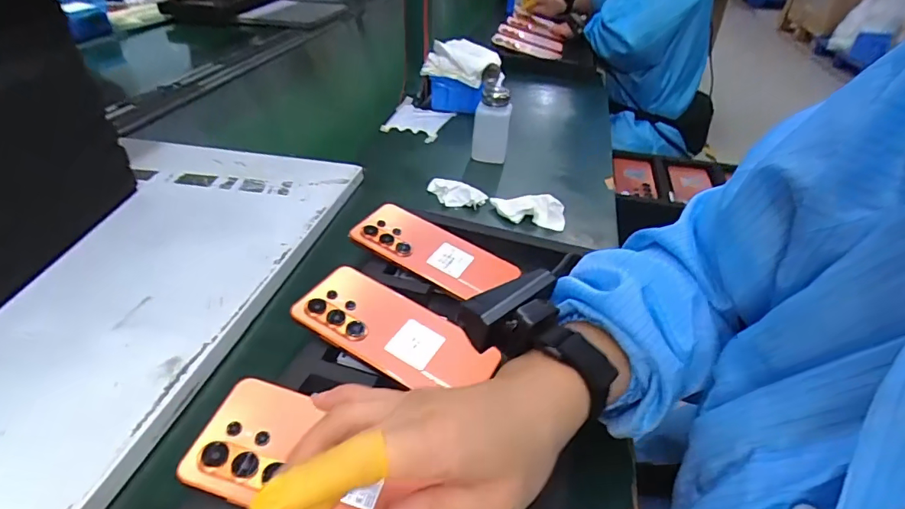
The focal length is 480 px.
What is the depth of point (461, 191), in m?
0.616
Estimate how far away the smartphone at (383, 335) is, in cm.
40.0
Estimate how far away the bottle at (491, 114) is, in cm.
70.4
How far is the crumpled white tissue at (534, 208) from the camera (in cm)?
60.6
